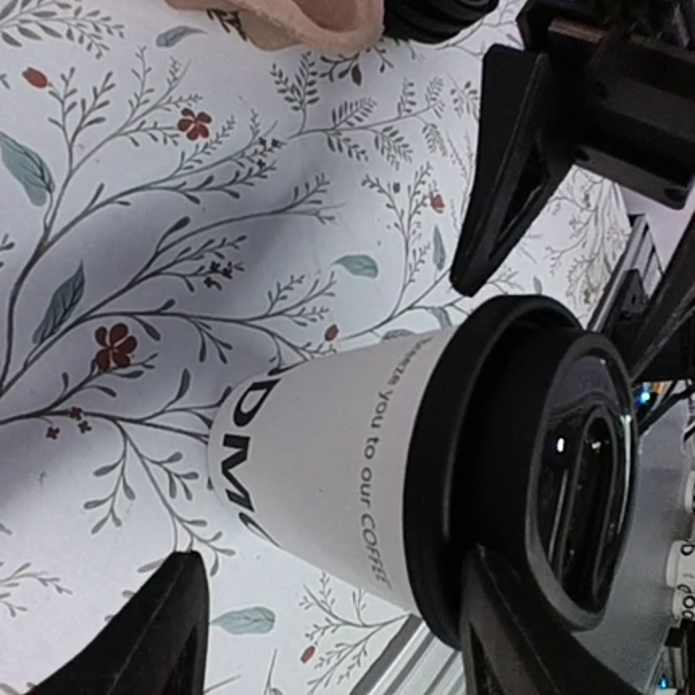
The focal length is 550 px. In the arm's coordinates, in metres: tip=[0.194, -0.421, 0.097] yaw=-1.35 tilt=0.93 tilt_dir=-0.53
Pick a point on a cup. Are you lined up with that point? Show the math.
Cup: pixel (337, 461)
Spot straight below the gripper: (138, 500)
Gap right in the picture ≈ 0.010 m
Gap up in the picture ≈ 0.021 m
Picture right, in the arm's axes = (cos(yaw), sin(yaw)) = (cos(-1.35), sin(-1.35)) = (0.219, -0.976)
Picture up, in the arm's axes = (-sin(yaw), cos(yaw)) = (0.976, 0.219)
Move = gap right * picture right + gap up * picture up = 0.010 * (0.219, -0.976) + 0.021 * (0.976, 0.219) = (0.023, -0.005) m
New position = tip + move = (0.194, -0.421) + (0.023, -0.005) = (0.217, -0.426) m
Distance to move = sqrt(0.023^2 + (-0.005)^2) = 0.024 m
Lined up (within 0.02 m)? 0.024 >= 0.02, so no
